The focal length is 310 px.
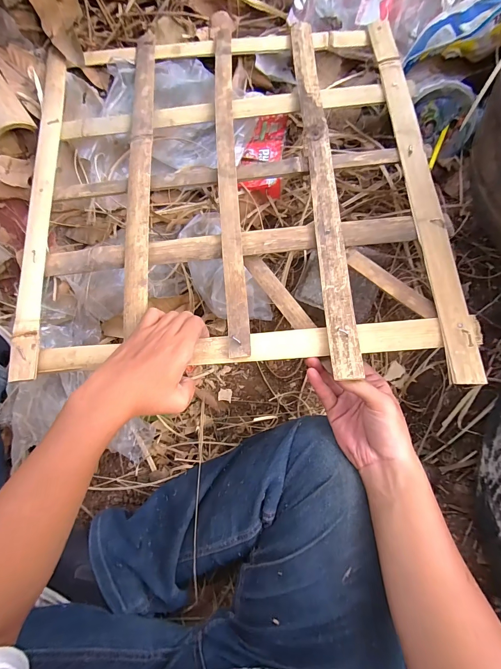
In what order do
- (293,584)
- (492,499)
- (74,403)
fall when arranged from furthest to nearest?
(492,499) → (293,584) → (74,403)

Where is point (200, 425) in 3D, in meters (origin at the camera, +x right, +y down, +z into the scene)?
(-0.076, 0.137, 0.455)

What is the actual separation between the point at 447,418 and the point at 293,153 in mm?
457

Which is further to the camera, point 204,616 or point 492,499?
point 204,616

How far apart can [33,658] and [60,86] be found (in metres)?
0.759

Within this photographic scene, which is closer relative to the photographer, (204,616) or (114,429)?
(114,429)

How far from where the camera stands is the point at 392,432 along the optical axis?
30.0 centimetres

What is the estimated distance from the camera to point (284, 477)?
34.9 cm

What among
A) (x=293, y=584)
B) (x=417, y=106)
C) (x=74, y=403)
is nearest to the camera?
(x=74, y=403)

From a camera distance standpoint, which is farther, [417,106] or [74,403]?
[417,106]

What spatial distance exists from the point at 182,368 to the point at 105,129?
1.308ft

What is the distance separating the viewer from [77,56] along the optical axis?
495mm

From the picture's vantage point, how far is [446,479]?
18.54 inches

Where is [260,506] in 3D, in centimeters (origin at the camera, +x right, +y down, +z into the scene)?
(1.1, 19.8, 34.7)

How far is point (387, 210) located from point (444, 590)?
466 millimetres

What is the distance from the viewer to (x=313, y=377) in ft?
1.096

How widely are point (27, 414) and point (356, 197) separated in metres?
0.576

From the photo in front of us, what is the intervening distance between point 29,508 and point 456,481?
0.544 meters

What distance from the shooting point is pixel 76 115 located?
1.724 ft

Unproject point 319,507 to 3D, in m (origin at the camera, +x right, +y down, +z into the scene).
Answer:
(0.074, 0.188, 0.327)

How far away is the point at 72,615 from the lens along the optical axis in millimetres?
381

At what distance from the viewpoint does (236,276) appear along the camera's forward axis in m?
0.356

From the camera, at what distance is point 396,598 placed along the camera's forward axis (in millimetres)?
291
